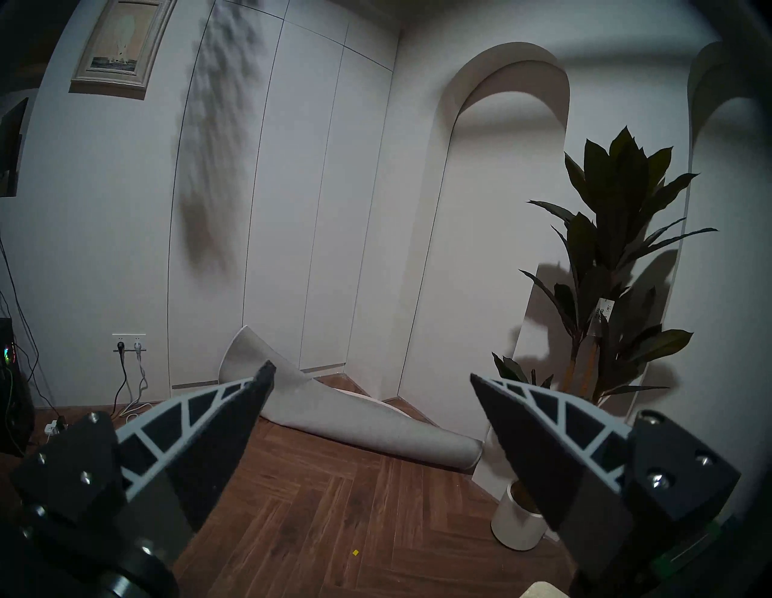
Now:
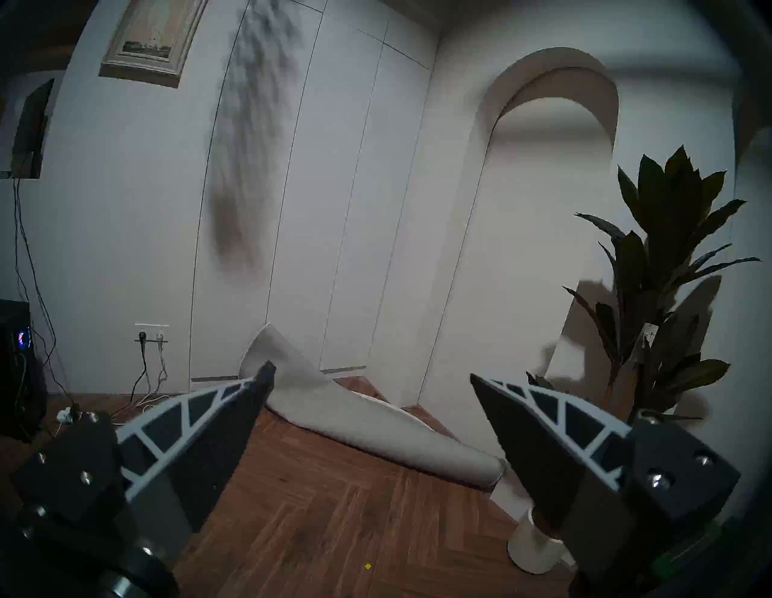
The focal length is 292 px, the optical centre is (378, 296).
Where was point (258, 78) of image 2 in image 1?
[222, 86]
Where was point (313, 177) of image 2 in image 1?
[281, 180]
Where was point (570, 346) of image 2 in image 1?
[533, 327]
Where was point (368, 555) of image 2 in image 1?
[355, 542]
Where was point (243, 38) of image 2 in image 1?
[206, 48]
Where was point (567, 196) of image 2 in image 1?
[525, 186]
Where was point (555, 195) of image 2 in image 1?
[513, 185]
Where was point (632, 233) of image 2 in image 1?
[580, 214]
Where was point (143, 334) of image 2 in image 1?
[121, 344]
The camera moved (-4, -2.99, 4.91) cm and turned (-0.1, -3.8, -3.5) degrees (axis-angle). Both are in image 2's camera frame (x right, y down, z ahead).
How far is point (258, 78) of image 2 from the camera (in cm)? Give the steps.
Match in image 1: (222, 86)
Lens distortion: too large to triangulate
Depth ≈ 129.7 cm
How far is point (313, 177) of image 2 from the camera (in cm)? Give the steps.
Match in image 1: (281, 180)
Lens distortion: small
Without the rotation = (281, 180) rotated by (0.1, 3.8, 3.5) degrees = (309, 177)
Parallax in x = 309 - 313 = -4 px, too small to triangulate
Depth ≈ 160.8 cm
